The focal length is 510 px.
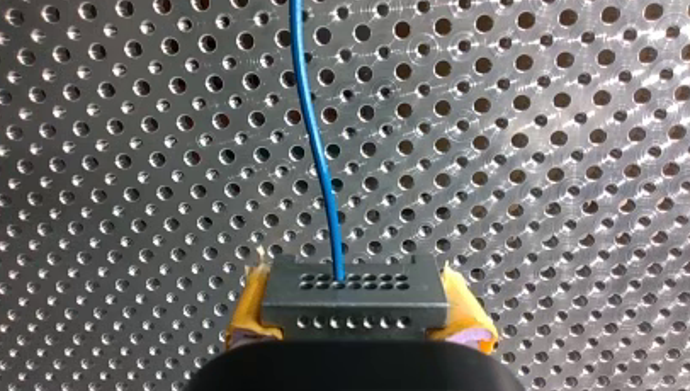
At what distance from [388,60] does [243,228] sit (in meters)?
0.127

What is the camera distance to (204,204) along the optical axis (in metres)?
0.300

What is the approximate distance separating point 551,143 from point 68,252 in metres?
0.291

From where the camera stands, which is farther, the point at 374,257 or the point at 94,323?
the point at 94,323

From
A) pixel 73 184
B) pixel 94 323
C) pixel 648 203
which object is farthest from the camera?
pixel 94 323

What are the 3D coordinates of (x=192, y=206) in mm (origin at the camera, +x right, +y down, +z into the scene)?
(-89, 7, 301)

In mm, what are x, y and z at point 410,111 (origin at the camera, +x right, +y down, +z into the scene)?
(35, -45, 277)

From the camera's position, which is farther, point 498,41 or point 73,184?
point 73,184

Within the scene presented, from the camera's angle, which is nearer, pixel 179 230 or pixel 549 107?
pixel 549 107

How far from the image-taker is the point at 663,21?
0.821 feet

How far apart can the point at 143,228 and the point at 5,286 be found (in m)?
0.109

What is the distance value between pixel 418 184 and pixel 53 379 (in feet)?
0.947

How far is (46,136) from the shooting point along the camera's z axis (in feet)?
0.961

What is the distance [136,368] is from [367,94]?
241 millimetres

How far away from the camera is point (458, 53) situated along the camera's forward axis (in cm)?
26.2

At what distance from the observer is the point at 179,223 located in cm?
30.6

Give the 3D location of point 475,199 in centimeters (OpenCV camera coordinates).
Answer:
(7.3, 0.2, 28.8)

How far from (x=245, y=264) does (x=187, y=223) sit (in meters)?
0.042

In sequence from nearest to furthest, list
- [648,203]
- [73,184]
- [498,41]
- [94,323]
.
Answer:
1. [498,41]
2. [648,203]
3. [73,184]
4. [94,323]

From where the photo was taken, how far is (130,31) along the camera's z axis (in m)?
0.269

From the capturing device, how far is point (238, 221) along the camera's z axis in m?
0.308

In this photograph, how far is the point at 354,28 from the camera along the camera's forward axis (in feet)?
0.857

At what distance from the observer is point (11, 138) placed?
0.295m
